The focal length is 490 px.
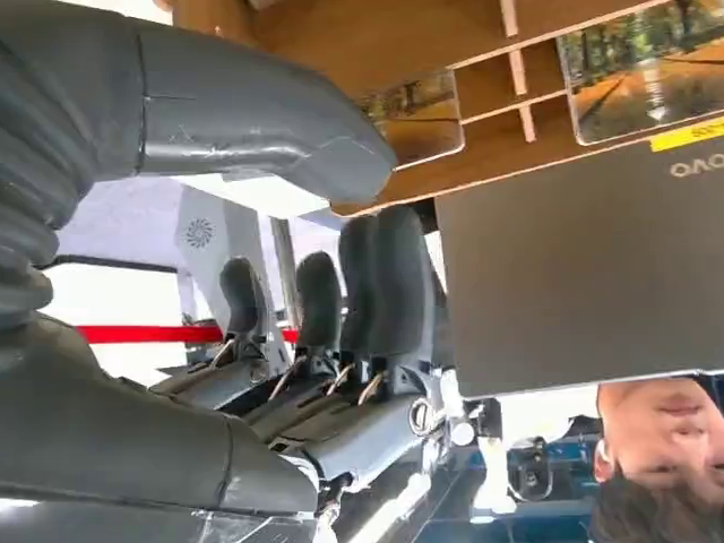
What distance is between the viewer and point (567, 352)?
0.912ft

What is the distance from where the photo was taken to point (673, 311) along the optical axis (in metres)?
0.264

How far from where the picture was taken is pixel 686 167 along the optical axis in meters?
0.287

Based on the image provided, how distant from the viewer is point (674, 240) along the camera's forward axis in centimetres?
27.6

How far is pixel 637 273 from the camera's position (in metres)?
0.278

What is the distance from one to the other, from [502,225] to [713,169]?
123 mm

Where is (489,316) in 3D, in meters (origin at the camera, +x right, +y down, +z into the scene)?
(0.079, 0.028, 0.303)

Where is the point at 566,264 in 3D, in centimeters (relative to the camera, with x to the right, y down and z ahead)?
(12.4, -0.4, 29.6)

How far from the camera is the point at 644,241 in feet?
0.927

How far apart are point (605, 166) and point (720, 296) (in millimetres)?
101

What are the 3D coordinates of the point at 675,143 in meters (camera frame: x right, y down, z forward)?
(0.192, -0.078, 0.295)

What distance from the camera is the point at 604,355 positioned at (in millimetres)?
270

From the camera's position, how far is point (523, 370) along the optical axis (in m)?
0.284

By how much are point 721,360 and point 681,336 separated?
21mm

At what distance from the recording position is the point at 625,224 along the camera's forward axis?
11.42 inches
